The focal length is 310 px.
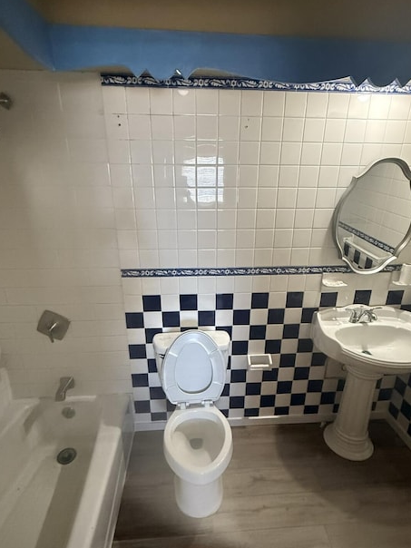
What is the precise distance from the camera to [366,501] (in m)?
1.35

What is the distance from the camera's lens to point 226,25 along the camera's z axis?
797 mm

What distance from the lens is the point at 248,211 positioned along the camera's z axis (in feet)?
4.85

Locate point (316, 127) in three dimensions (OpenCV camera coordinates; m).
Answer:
(0.48, -0.62, 1.40)

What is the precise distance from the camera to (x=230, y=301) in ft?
5.16

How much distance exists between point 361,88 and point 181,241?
1.00m

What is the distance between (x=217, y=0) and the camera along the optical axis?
30.3 inches

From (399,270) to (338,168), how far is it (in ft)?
2.06

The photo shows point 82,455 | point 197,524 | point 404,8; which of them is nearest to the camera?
point 404,8

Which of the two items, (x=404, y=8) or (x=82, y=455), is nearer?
(x=404, y=8)

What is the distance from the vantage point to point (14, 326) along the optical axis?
1.53 m

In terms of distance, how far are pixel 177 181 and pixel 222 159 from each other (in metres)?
0.22

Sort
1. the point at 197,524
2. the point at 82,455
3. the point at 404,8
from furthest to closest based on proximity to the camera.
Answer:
the point at 82,455 > the point at 197,524 > the point at 404,8

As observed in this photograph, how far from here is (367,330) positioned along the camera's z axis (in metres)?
1.55

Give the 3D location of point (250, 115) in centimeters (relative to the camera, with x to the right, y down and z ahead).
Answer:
(19, -65, 137)

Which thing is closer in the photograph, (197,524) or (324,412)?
(197,524)

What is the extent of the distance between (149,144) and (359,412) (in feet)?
5.45

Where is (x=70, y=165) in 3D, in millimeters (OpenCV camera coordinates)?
(-573, -450, 1382)

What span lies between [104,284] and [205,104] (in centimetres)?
91

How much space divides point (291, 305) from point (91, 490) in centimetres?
121

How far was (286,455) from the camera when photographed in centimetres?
159

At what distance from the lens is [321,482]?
1.45 m
